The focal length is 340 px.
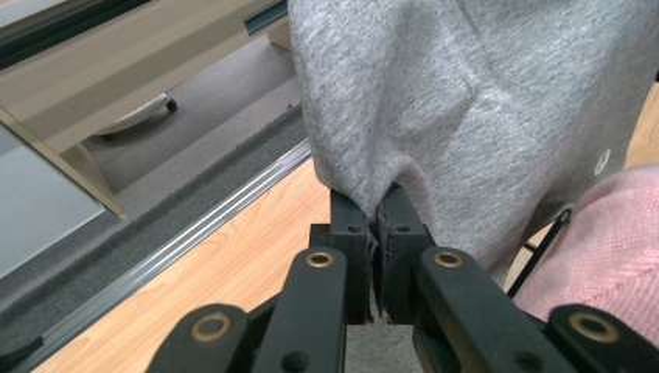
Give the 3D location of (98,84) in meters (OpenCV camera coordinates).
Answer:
(-0.716, -0.316, 1.035)

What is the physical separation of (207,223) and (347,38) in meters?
1.18

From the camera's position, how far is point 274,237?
374mm

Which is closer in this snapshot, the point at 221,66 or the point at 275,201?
the point at 275,201

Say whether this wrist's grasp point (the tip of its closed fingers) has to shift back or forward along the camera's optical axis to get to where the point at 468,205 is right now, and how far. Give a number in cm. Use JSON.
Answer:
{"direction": "forward", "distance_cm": 2.7}

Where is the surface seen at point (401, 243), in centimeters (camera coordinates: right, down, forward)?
(1.7, 1.4, 8.1)

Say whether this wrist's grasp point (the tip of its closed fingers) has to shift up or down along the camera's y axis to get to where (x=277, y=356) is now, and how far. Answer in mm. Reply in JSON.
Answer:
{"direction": "down", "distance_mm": 17}

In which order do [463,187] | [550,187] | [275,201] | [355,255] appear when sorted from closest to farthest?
[355,255] < [463,187] < [550,187] < [275,201]

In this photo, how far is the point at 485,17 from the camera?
0.389 feet

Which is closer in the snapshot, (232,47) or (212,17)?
(212,17)

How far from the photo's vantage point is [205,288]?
34.9 centimetres

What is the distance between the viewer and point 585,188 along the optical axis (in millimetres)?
180

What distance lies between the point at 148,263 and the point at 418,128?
1.22 metres

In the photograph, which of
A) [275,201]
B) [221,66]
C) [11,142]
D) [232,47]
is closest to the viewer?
[275,201]

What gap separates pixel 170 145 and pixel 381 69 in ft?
5.19

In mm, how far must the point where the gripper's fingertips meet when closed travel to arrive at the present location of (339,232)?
33

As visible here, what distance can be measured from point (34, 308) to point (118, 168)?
600mm

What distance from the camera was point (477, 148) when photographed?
0.13 m

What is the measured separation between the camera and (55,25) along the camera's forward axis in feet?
2.13

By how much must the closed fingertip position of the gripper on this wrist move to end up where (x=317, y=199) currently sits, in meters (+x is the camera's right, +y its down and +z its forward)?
(-0.024, 0.008, 0.281)

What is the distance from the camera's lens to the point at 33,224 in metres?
1.08

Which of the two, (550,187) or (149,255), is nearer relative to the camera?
(550,187)

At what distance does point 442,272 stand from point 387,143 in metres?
0.05

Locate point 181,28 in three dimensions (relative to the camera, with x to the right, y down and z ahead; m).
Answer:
(-0.494, -0.523, 1.110)

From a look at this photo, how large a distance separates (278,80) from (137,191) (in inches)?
32.01

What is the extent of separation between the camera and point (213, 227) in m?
1.15

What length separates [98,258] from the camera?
3.818ft
